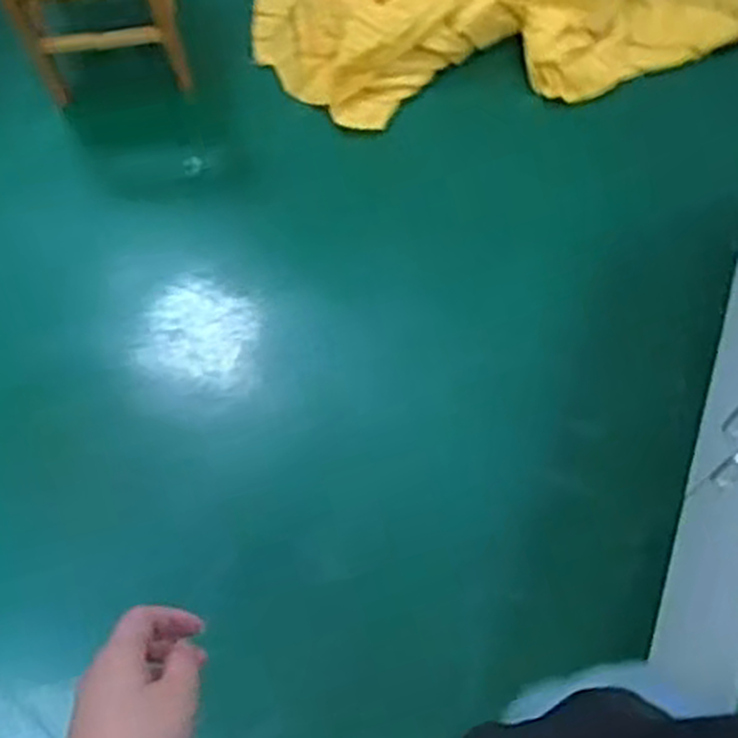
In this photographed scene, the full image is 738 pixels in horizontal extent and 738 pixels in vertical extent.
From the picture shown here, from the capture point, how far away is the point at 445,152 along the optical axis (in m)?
1.816

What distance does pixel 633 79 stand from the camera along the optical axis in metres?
1.836

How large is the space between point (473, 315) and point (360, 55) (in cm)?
50.7

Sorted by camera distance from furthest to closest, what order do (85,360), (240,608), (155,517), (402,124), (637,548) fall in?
(85,360)
(155,517)
(402,124)
(240,608)
(637,548)

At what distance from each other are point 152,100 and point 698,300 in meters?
1.038

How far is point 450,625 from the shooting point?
151.0 cm

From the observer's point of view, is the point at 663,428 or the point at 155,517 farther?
the point at 155,517

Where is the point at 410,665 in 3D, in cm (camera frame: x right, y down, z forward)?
(6.8, 47.9, 152.0)

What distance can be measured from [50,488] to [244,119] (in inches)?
34.28

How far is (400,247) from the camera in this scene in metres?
1.799

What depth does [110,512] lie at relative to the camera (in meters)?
2.058

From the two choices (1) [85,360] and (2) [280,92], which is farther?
(1) [85,360]

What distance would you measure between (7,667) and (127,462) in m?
0.462

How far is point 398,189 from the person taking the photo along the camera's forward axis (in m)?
1.813

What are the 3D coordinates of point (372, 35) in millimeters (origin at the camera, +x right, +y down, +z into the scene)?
(10, -586, 1745)

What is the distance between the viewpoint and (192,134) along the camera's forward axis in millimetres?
1842

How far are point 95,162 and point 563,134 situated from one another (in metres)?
0.884

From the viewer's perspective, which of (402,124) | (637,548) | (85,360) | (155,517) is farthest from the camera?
(85,360)

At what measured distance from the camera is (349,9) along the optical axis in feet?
5.627

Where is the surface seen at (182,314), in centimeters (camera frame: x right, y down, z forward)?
(-32.3, -9.4, 172.7)

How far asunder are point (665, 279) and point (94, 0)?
42.70 inches

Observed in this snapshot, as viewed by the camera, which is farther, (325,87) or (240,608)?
(325,87)

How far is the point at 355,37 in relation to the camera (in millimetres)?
1738
